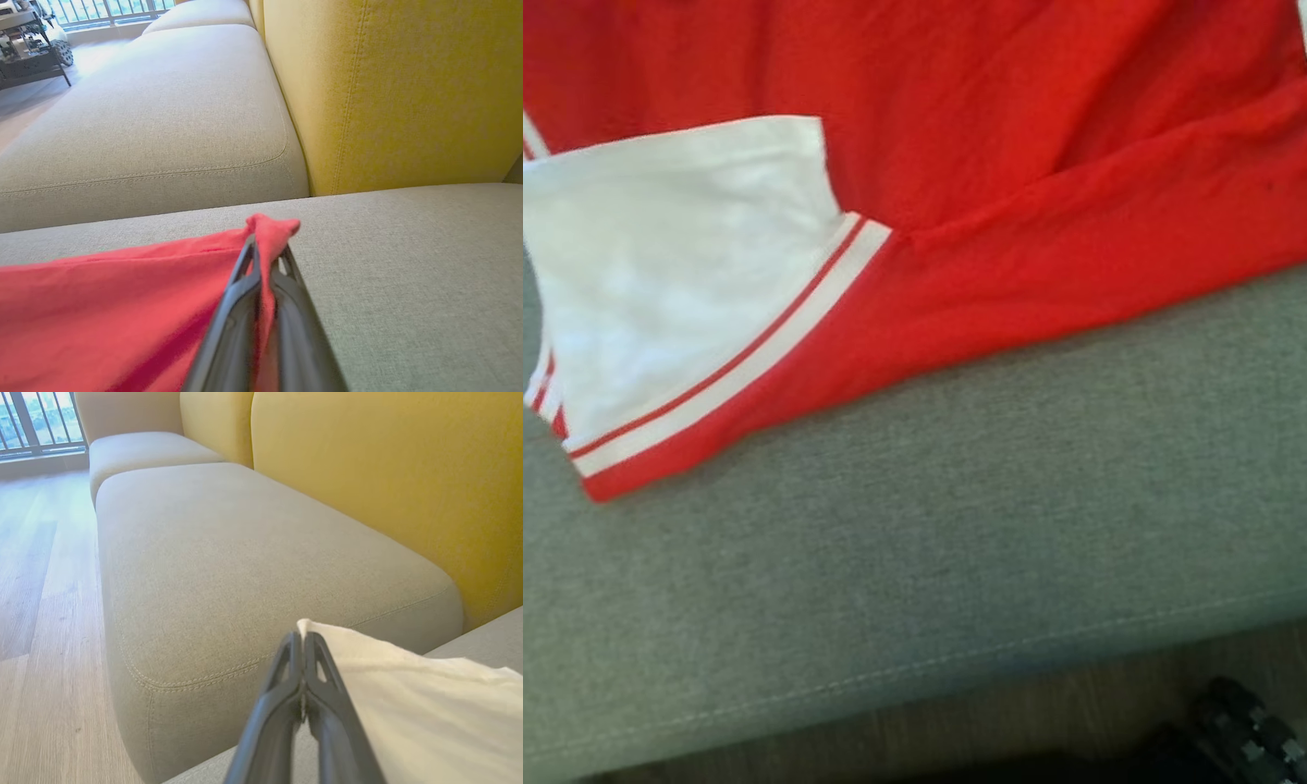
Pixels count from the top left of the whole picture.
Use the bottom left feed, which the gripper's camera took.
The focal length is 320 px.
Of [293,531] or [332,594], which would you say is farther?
[293,531]

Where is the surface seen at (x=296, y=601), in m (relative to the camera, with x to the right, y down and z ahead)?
(0.050, 0.019, 0.439)

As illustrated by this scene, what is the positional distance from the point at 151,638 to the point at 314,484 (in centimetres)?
70.3

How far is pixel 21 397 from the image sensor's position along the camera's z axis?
2794 mm

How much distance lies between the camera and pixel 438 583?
505mm

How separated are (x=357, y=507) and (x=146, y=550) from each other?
1.616 feet

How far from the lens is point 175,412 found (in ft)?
7.297

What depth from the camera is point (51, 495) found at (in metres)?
2.318

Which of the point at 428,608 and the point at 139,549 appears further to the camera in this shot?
the point at 139,549

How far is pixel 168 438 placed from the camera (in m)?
1.894

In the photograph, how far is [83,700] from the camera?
0.776m

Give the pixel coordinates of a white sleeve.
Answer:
(469,743)

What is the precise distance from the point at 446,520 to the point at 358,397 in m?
0.370

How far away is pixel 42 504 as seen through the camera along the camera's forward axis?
2.145 metres

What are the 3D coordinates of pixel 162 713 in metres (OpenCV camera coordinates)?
(-0.112, 0.142, 0.363)

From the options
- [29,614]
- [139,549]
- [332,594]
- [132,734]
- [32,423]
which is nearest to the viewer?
[132,734]

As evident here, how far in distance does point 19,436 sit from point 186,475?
8.799 ft

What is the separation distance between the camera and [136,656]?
399 millimetres
